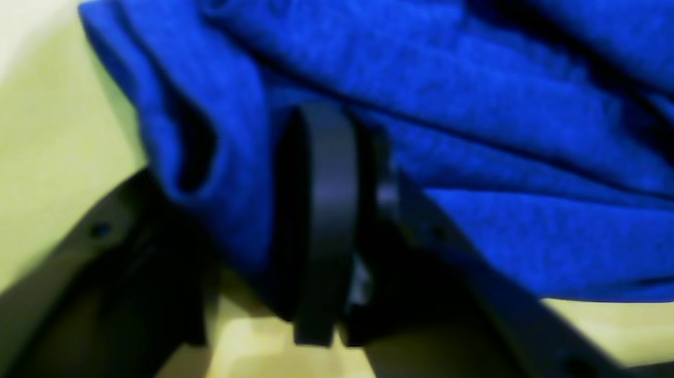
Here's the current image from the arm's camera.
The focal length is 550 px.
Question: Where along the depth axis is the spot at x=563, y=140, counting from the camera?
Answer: Somewhere near 17.2 centimeters.

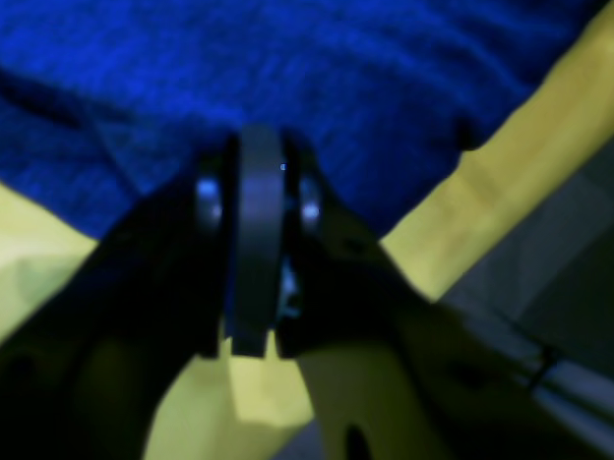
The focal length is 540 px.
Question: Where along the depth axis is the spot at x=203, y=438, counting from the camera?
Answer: Somewhere near 18.9 centimeters.

